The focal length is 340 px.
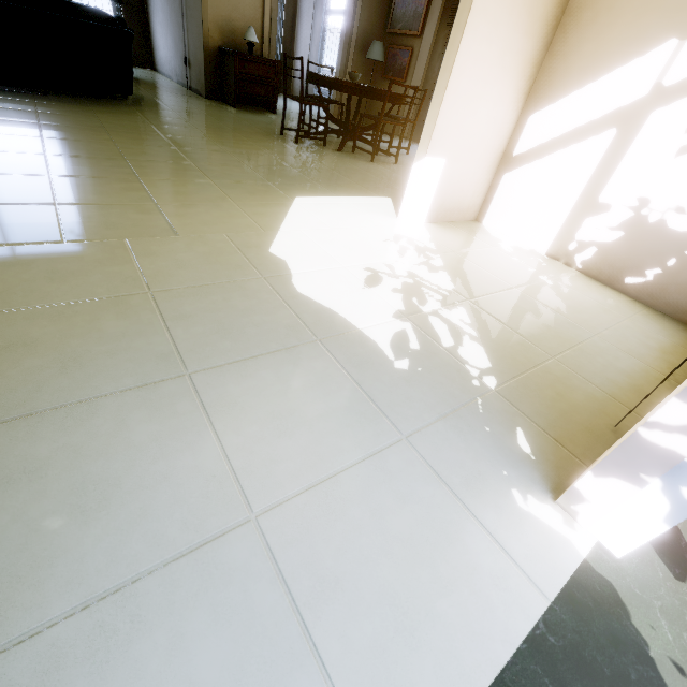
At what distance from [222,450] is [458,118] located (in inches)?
107

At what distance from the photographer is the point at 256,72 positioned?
19.8 ft

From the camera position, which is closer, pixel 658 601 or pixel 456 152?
pixel 658 601

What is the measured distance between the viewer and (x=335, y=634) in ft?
2.20

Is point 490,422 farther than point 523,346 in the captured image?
No

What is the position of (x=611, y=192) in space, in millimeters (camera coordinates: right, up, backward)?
(1910, 1075, -2449)

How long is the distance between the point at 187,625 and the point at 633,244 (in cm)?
317

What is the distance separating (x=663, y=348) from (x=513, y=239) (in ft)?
4.91

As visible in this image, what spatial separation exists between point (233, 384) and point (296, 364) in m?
0.24

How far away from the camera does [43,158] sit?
2.38 m

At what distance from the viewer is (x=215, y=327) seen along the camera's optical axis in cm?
132

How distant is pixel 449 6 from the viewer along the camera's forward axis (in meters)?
6.23

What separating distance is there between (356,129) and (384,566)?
5284 mm

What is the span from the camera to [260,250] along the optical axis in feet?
6.29

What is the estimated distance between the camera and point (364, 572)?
77cm

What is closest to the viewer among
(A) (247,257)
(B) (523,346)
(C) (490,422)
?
(C) (490,422)

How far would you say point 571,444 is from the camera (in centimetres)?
120

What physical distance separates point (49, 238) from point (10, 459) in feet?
4.04

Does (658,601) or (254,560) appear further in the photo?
(658,601)

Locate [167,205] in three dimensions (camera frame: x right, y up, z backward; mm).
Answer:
(-1103, 867, -2158)

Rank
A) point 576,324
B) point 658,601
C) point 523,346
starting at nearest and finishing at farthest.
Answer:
point 658,601 < point 523,346 < point 576,324

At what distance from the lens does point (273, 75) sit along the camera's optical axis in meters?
6.22

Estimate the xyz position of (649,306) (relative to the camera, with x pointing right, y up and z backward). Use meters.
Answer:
(2.16, 0.26, -2.42)
